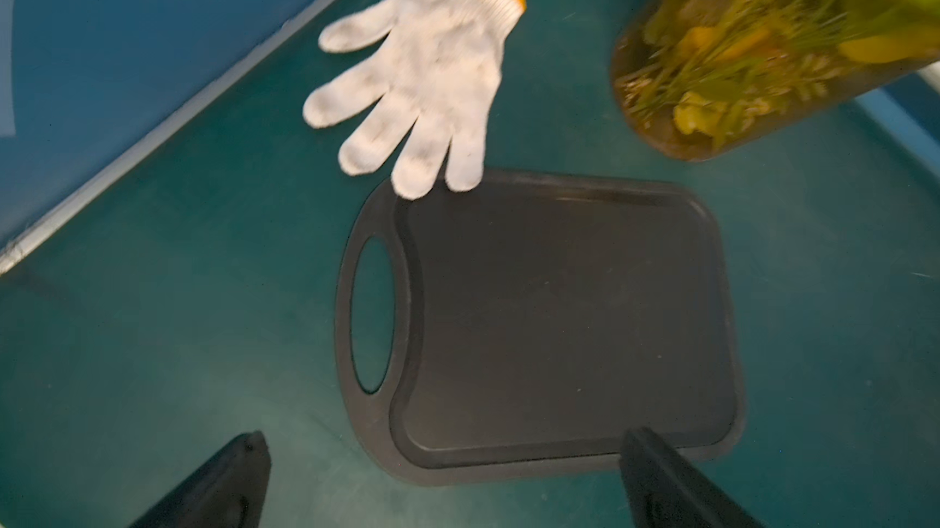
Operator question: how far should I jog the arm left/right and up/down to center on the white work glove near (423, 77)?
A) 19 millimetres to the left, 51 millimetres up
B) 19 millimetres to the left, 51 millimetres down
A)
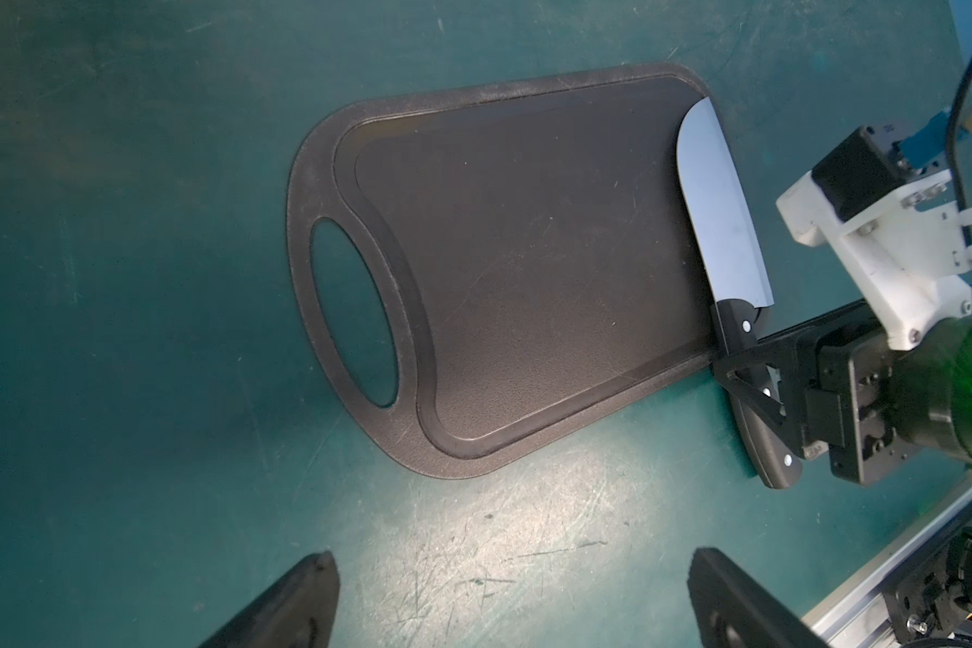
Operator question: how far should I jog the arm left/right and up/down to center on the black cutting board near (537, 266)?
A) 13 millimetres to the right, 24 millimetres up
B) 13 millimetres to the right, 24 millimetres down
A)
